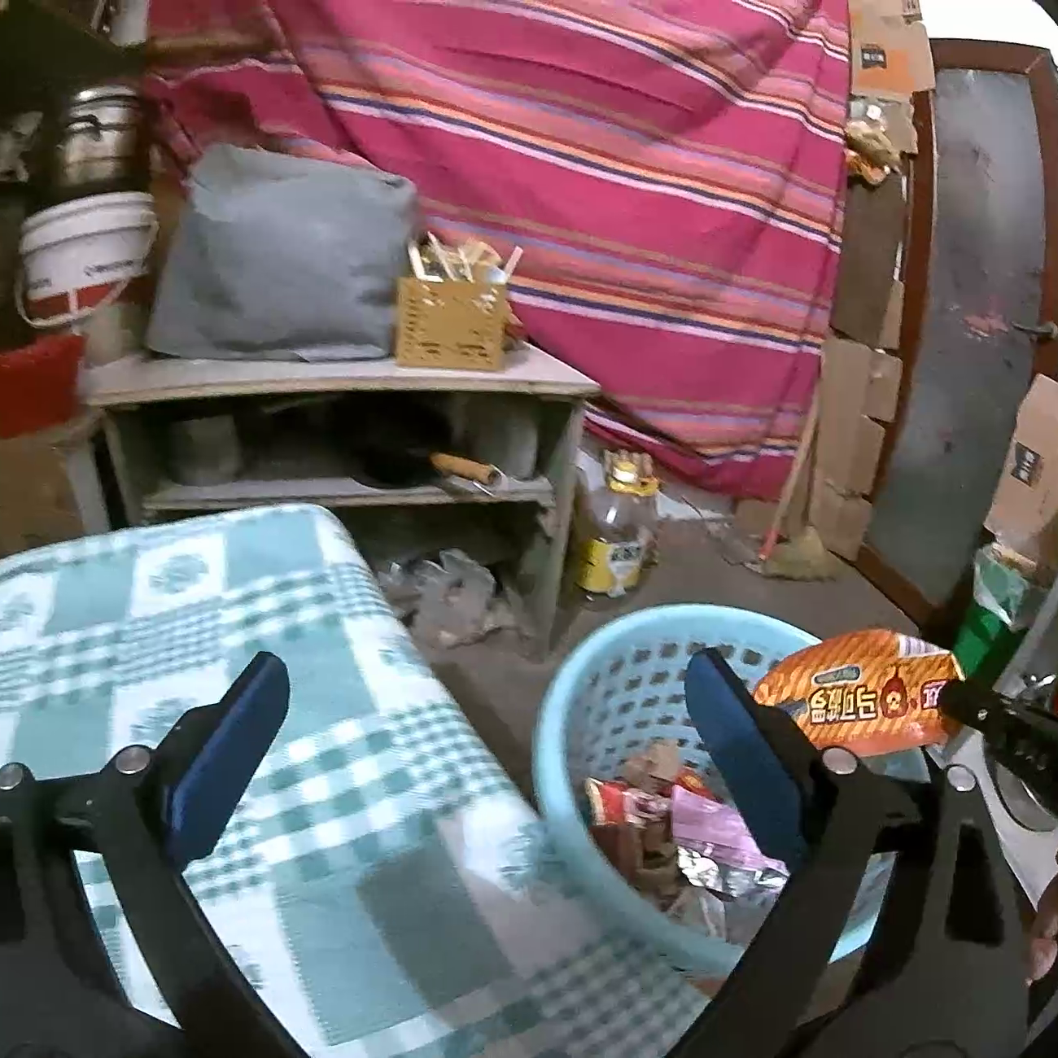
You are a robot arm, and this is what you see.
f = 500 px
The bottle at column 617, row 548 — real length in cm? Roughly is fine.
about 34 cm
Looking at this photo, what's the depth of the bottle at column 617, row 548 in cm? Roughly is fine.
about 107 cm
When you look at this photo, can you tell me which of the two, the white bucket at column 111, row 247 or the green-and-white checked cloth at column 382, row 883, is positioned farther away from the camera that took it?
the white bucket
